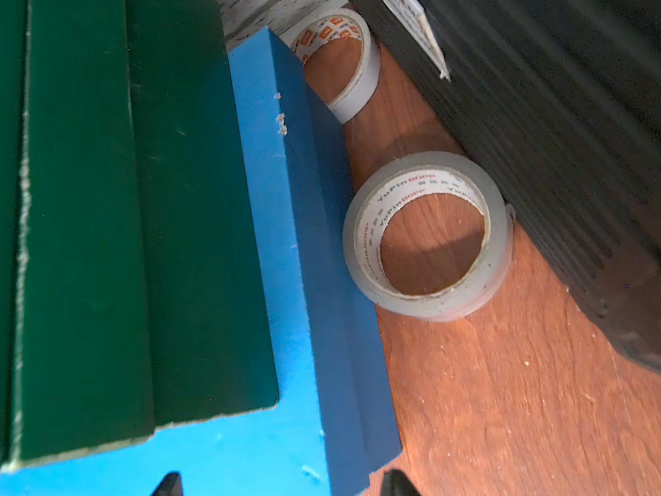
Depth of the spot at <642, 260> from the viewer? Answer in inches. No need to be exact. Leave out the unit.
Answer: 4
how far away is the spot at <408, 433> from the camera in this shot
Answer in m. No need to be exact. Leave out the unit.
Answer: 0.26
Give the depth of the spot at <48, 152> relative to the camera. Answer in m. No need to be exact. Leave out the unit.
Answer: 0.11
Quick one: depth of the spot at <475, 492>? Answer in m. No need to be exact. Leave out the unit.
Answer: 0.24
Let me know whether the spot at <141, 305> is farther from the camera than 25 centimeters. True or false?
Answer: false
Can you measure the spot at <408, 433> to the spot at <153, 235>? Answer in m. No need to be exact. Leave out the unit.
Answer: 0.21
